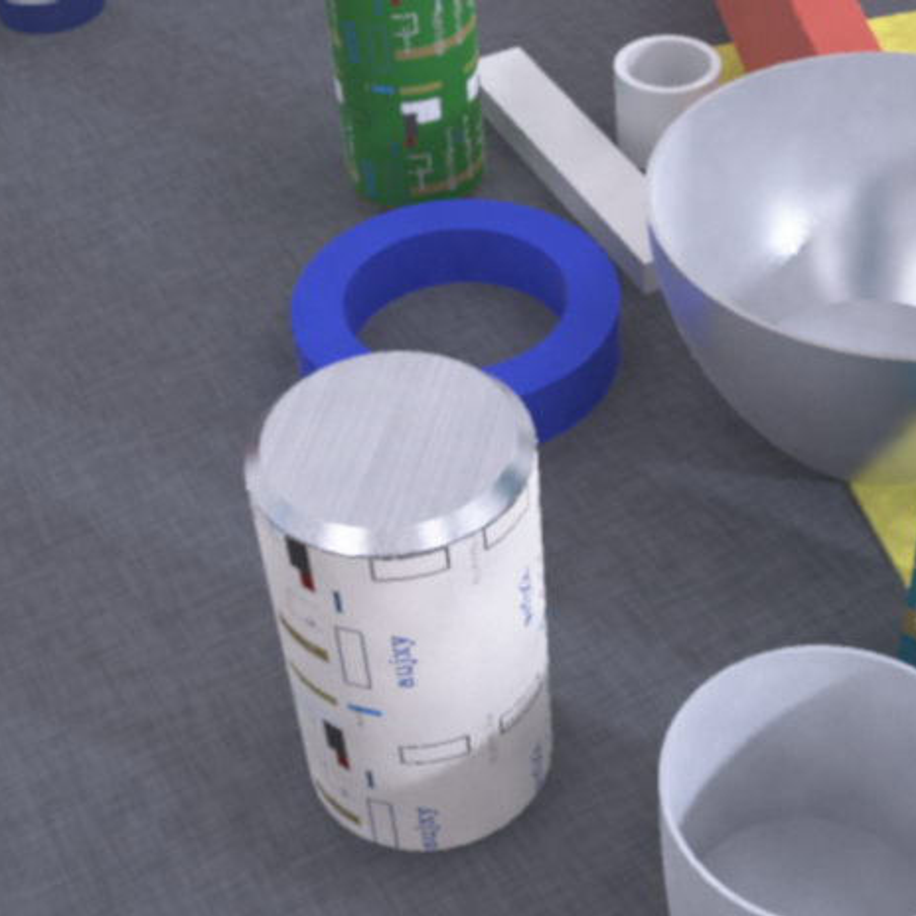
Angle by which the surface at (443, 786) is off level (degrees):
90
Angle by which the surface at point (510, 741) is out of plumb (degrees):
0
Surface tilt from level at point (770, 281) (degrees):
56
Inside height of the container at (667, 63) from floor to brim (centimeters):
3.2
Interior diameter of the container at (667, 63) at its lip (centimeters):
3.3
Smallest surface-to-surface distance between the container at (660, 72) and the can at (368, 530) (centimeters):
24.7
